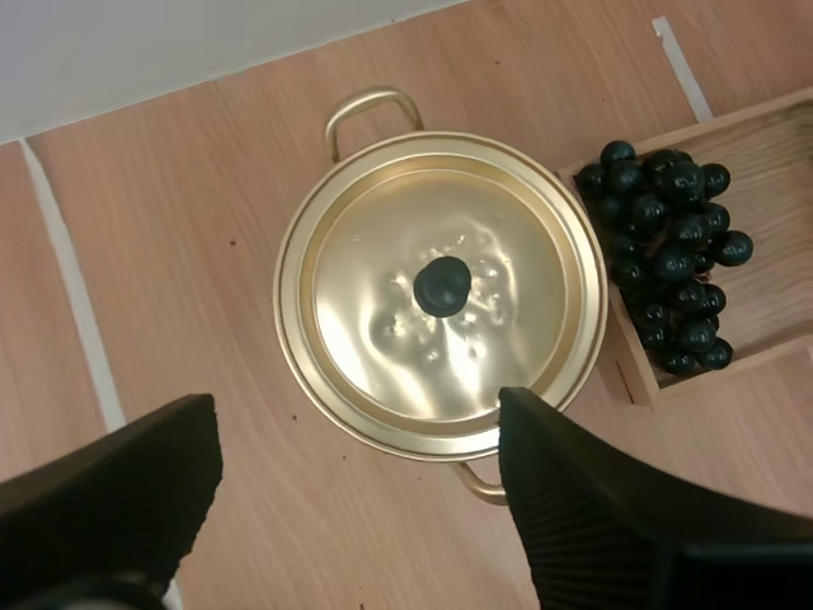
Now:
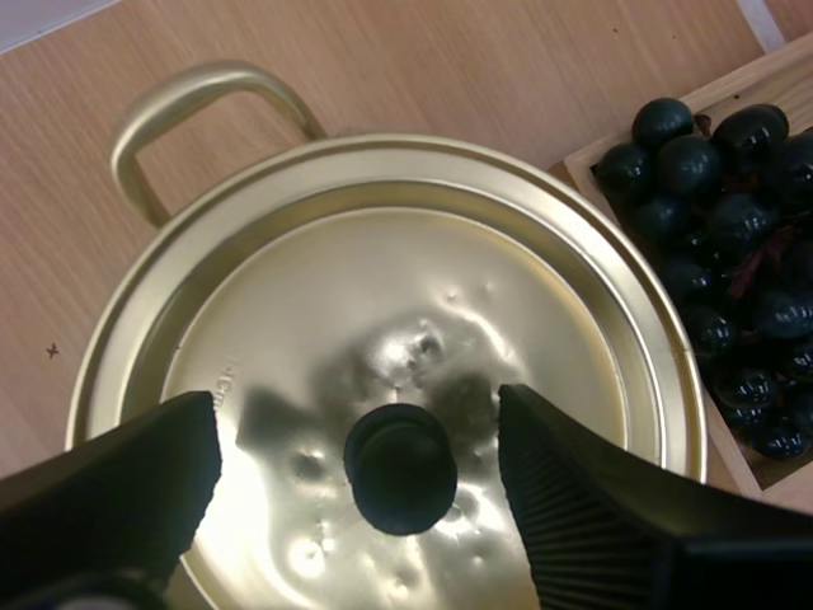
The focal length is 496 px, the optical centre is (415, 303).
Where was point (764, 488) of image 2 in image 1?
[661, 387]
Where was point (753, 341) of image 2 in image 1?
[657, 285]
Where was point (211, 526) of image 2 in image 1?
[336, 319]
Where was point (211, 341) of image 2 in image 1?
[351, 224]
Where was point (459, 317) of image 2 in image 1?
[482, 229]
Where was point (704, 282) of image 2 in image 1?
[631, 248]
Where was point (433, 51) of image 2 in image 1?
[487, 99]
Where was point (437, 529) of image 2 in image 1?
[456, 334]
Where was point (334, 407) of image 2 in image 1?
[411, 263]
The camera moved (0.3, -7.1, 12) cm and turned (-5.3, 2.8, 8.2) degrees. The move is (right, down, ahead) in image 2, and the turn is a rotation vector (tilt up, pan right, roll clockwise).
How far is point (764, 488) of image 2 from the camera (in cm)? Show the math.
In image 1: (661, 387)
Lens distortion: small
Without the rotation = (661, 387) rotated by (5.3, -2.8, -8.2) degrees = (636, 306)
Disparity in y = 306 - 488 = -182 px
Pixels from centre = 306 - 303 = 3 px
Depth = (focal length * move down - pixels from centre * move ahead) / disparity = (496 * (-7.1) - 3 * 12) / (-182) = (-3521.6 - 36) / (-182) = -3557.6 / (-182) = 19.5 cm
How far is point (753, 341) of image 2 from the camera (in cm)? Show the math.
In image 1: (657, 285)
Lens distortion: small
Without the rotation = (657, 285) rotated by (5.3, -2.8, -8.2) degrees = (622, 207)
Disparity in y = 207 - 341 = -134 px
Pixels from centre = 207 - 303 = -96 px
Depth = (focal length * move down - pixels from centre * move ahead) / disparity = (496 * (-7.1) - (-96) * 12) / (-134) = (-3521.6 - (-1152)) / (-134) = -2369.6 / (-134) = 17.7 cm
